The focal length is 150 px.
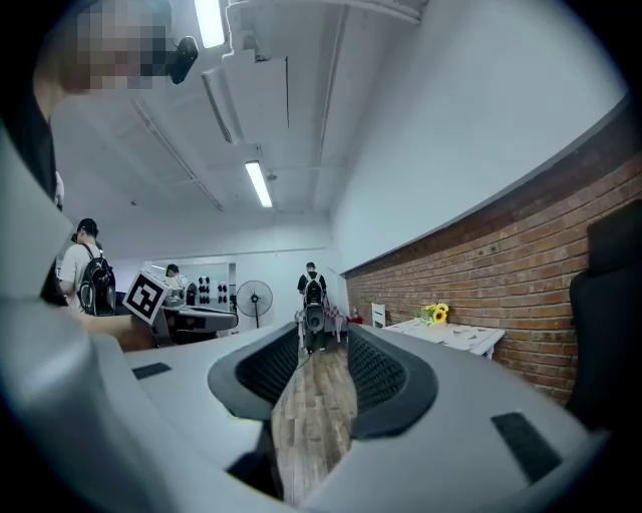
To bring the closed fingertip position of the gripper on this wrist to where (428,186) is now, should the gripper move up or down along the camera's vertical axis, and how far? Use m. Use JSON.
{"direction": "up", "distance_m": 0.500}

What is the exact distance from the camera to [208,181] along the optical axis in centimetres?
259.4

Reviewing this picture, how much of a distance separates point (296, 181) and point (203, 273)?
3282 mm

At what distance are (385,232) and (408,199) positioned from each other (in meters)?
0.457

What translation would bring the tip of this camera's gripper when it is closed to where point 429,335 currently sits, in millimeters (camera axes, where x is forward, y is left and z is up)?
(675, -687, -469)

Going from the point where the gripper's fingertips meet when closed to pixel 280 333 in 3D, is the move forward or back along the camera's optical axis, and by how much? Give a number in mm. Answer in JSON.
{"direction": "back", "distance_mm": 23}

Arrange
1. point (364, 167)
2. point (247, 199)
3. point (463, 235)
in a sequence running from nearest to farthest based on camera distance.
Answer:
point (463, 235)
point (364, 167)
point (247, 199)

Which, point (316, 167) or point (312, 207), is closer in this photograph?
point (316, 167)

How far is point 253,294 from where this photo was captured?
322.9 cm

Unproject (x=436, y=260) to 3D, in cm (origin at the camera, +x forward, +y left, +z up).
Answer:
(100.4, -87.1, -5.0)

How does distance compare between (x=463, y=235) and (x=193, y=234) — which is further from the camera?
(x=193, y=234)

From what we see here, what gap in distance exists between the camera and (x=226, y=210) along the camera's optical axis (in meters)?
3.765

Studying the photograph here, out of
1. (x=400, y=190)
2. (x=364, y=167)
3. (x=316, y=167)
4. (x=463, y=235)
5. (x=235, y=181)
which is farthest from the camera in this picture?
(x=235, y=181)

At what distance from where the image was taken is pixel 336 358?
7.058 ft

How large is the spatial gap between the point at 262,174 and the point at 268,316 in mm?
2888

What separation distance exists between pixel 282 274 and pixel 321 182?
221.7cm

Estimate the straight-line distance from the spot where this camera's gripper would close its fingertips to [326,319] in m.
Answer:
3.138

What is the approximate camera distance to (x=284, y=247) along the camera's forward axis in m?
3.682

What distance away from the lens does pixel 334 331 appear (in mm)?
3097

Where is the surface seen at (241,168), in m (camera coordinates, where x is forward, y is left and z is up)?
(2.499, 1.578, 1.636)

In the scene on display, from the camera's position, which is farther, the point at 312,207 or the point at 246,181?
the point at 312,207

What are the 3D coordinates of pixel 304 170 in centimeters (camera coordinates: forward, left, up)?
(263.1, 35.0, 155.3)

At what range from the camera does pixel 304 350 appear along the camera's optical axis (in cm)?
261.0

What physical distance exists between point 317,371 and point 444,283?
1920 millimetres

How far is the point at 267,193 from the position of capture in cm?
264.9

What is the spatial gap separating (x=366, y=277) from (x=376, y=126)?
6.682 ft

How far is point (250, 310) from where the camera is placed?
3.133 metres
